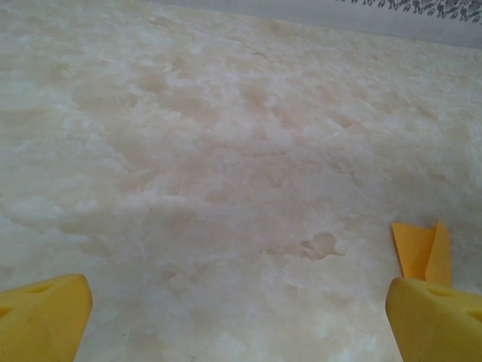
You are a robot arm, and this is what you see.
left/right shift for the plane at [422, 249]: Right 19.3 centimetres.
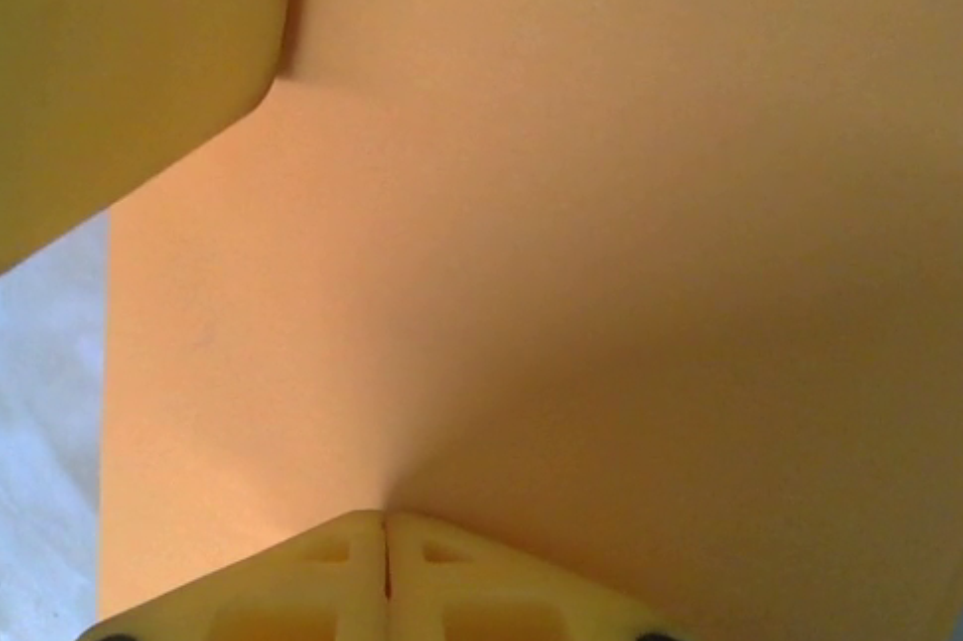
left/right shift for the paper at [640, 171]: Right 2.2 centimetres.
